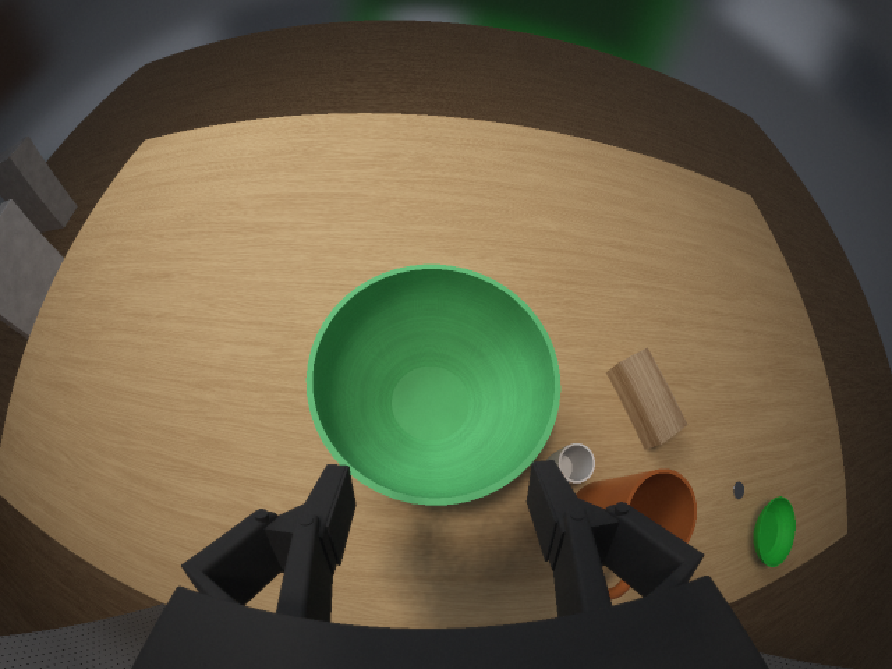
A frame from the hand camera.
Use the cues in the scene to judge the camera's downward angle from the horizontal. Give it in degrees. 64
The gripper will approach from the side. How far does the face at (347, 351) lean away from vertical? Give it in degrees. 27
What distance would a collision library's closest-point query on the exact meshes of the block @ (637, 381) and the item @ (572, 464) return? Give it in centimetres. 7.9
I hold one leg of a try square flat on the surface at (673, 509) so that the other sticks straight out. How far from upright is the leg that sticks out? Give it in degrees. 90
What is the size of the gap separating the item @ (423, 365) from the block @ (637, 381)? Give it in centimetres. 10.1
